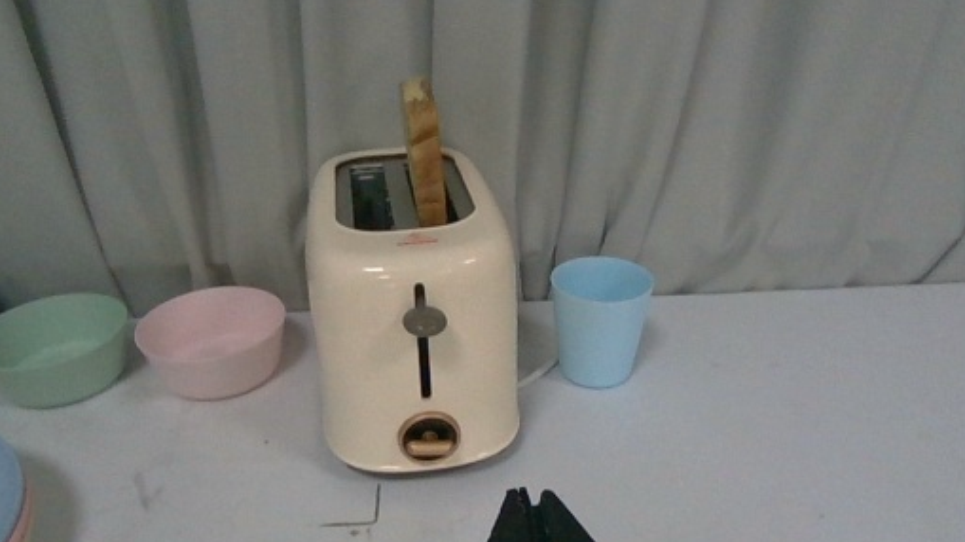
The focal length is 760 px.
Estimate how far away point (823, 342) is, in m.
0.641
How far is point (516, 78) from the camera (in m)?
0.565
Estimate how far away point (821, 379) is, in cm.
59.6
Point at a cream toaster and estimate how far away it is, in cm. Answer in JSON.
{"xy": [414, 306], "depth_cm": 43.6}
